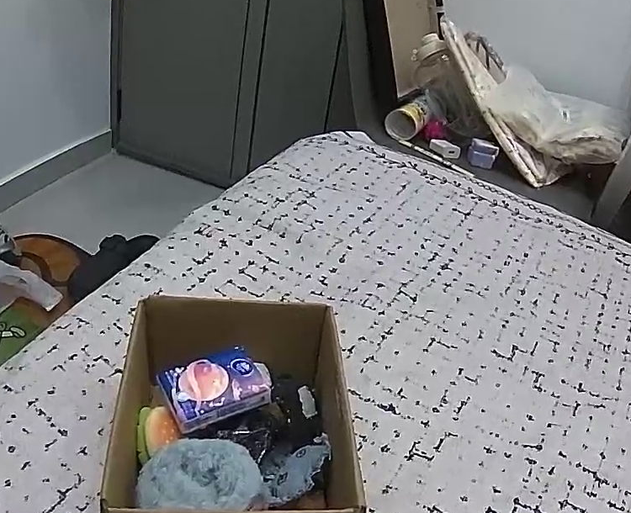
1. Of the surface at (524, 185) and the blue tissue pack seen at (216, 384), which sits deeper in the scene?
the surface at (524, 185)
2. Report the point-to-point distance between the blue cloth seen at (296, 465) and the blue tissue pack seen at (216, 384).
about 82 mm
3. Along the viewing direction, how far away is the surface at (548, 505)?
about 447 mm
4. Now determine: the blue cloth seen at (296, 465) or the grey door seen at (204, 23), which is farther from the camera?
the grey door
